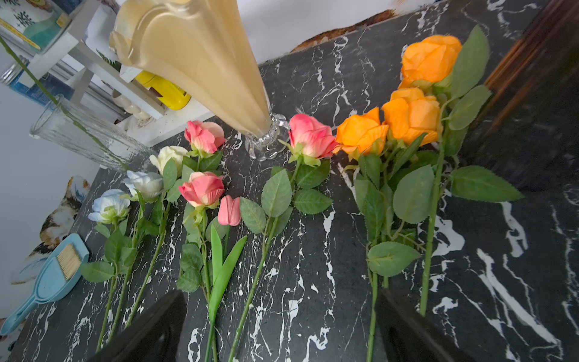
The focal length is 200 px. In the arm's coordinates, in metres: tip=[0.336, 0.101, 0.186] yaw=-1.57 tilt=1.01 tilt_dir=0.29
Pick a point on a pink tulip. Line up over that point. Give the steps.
Pink tulip: at (230, 214)
Going straight down, the gripper lands at: (342, 298)
Offset right in the picture ≈ -0.153 m
Offset up in the picture ≈ 0.106 m
Picture right, in the arm's axes = (cos(yaw), sin(yaw)) = (cos(-1.57), sin(-1.57)) = (0.001, -1.000)
Picture up, in the arm's axes = (-sin(yaw), cos(yaw)) = (1.000, 0.001)
Move = offset right × picture right + offset up × picture up = -0.153 × (0.001, -1.000) + 0.106 × (1.000, 0.001) = (0.106, 0.153) m
Target = tip + move = (0.336, 0.101) + (0.106, 0.153) = (0.442, 0.254) m
Length of the move = √(0.106² + 0.153²) = 0.186 m
Lined up to begin with (within 0.02 m)? 0.186 ≥ 0.02, so no
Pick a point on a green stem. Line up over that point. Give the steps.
Green stem: at (266, 244)
Going straight down, the gripper lands at: (342, 298)
Offset right in the picture ≈ -0.093 m
Offset up in the picture ≈ 0.060 m
Picture right, in the arm's axes = (cos(yaw), sin(yaw)) = (cos(-1.57), sin(-1.57)) = (0.001, -1.000)
Picture up, in the arm's axes = (-sin(yaw), cos(yaw)) = (1.000, 0.001)
Move = offset right × picture right + offset up × picture up = -0.093 × (0.001, -1.000) + 0.060 × (1.000, 0.001) = (0.060, 0.093) m
Target = tip + move = (0.336, 0.101) + (0.060, 0.093) = (0.396, 0.194) m
Length of the move = √(0.060² + 0.093²) = 0.111 m
Lined up to begin with (within 0.02 m)? 0.111 ≥ 0.02, so no
